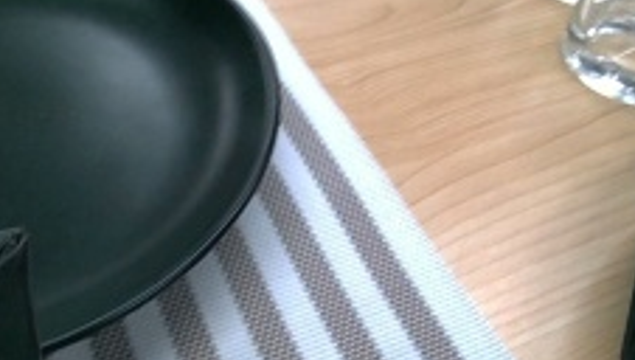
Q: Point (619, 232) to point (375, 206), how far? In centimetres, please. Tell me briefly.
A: As the crow flies, point (619, 232) to point (375, 206) is 9.0 cm.
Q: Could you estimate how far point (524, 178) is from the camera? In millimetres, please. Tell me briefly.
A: Along the camera's viewing axis, point (524, 178) is 240 mm out.
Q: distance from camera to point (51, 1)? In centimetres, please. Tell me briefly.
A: The distance between the lens and point (51, 1) is 25.6 cm.
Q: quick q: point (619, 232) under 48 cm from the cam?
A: yes
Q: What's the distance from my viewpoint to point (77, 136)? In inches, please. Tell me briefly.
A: In this image, the depth of point (77, 136) is roughly 8.5 in.
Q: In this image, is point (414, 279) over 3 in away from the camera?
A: yes
